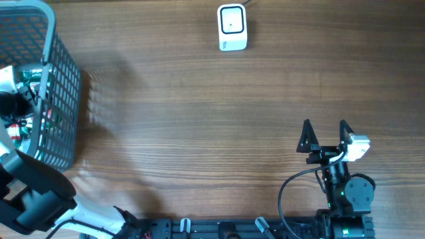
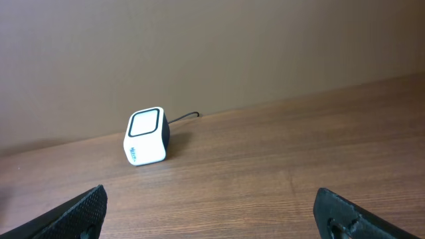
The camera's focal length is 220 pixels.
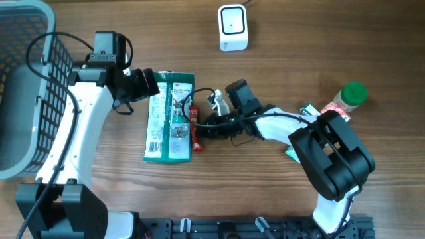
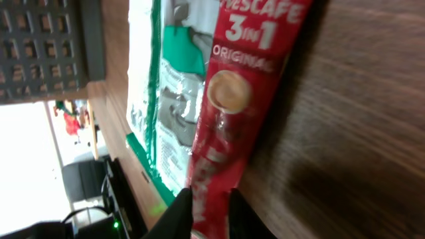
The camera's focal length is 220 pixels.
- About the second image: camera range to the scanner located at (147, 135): 46.7 cm
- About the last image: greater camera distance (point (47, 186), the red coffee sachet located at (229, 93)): point (47, 186)
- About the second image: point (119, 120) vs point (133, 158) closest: point (133, 158)
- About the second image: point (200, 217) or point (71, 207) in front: point (71, 207)
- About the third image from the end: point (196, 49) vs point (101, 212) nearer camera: point (101, 212)
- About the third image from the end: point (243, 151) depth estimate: 43.7 cm
